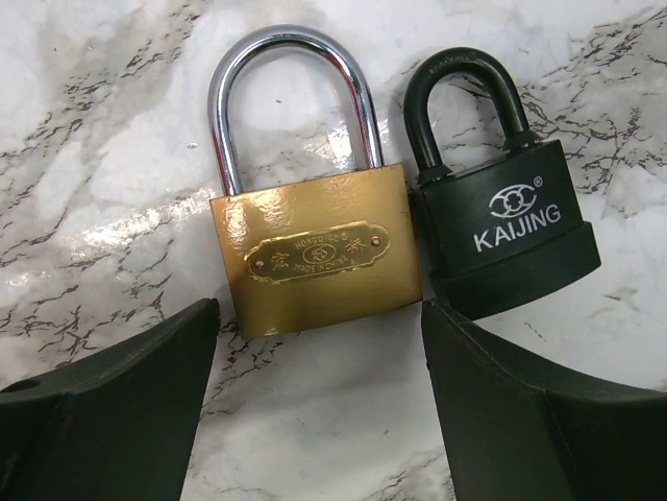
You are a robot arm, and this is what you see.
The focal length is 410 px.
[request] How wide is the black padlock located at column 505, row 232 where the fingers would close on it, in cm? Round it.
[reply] 5 cm
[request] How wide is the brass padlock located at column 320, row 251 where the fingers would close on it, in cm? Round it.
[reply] 6 cm
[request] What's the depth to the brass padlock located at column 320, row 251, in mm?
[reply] 138 mm
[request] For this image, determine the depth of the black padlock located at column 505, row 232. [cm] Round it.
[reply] 13 cm
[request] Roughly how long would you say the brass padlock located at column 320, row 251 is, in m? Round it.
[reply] 0.10 m
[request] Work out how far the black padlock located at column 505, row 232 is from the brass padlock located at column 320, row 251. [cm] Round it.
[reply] 6 cm
